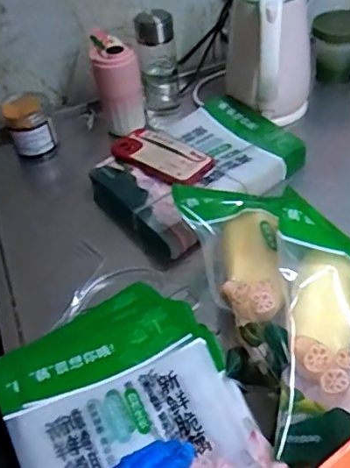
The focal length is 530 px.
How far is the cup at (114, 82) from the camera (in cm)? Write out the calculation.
Edge pixels: (102, 30), (124, 136)
Actual size: about 19.1 cm
Size in the image = sqrt((124 - 102)^2 + (136 - 30)^2) = 108 px
Distance from the camera = focal length * actual size / size in the image = 530 * 19.1 / 108 = 93.7 cm
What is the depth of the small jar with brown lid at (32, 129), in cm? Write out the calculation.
Edge pixels: (22, 93), (39, 157)
Actual size: about 11.7 cm
Size in the image = sqrt((39 - 22)^2 + (157 - 93)^2) = 66 px
Distance from the camera = focal length * actual size / size in the image = 530 * 11.7 / 66 = 94.0 cm
